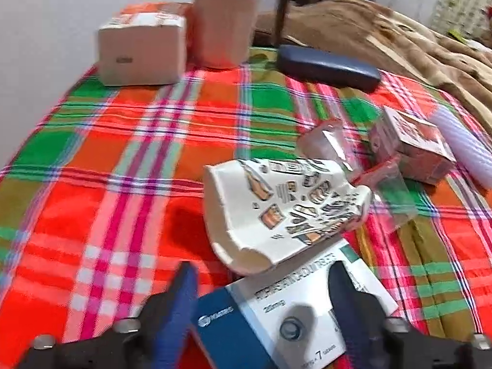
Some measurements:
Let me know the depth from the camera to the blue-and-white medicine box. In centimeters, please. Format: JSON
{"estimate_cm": 12.0}
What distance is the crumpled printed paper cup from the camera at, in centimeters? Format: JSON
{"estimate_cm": 16.3}
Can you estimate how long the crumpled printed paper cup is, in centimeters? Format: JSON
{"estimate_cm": 9.0}
